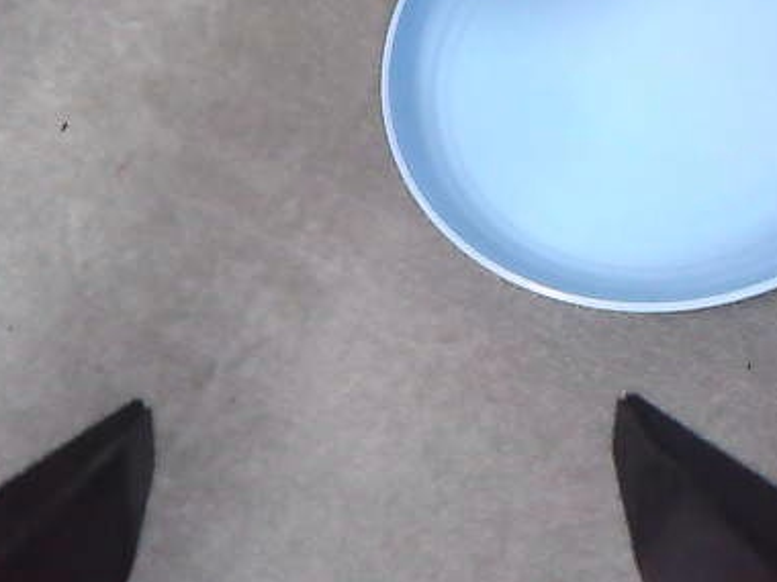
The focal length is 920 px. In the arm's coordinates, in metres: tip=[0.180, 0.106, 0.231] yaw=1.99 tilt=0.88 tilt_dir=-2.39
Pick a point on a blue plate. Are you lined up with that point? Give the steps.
Blue plate: pixel (673, 56)
Where the gripper would land if lowered straight down: (614, 558)
Error right in the image ≈ 0.041 m
Error up in the image ≈ 0.179 m
Image right, in the arm's axes = (cos(yaw), sin(yaw)) = (cos(1.99), sin(1.99)) = (-0.407, 0.913)
Image up, in the arm's axes = (-sin(yaw), cos(yaw)) = (-0.913, -0.407)
Move = error right × image right + error up × image up = 0.041 × (-0.407, 0.913) + 0.179 × (-0.913, -0.407) = (-0.180, -0.035) m
Target = tip + move = (0.180, 0.106) + (-0.180, -0.035) = (0.000, 0.071) m
Length of the move = √((-0.180)² + (-0.035)²) = 0.183 m
Lined up (within 0.02 m)? 0.183 ≥ 0.02, so no
